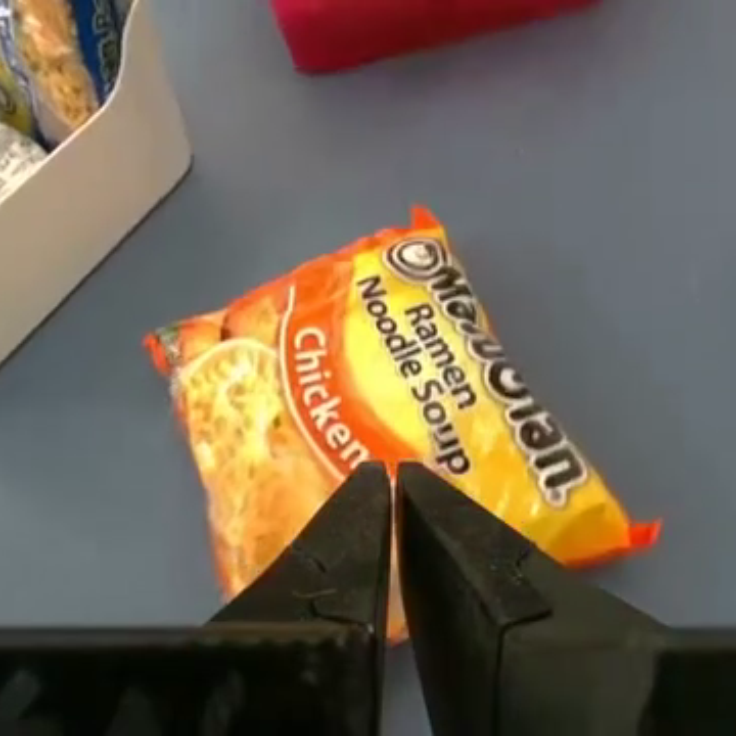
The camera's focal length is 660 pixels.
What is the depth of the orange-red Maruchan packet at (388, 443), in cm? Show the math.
Physical size ≈ 9.3 cm
Opposite edges: (213, 526), (522, 381)
Apparent size = √((522 - 213)² + (526 - 381)²) = 341 px
Distance = focal length × physical size / apparent size = 660 × 9.3 / 341 = 18.0 cm
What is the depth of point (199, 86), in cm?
35.3
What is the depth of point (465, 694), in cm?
6.8
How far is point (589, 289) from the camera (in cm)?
23.7
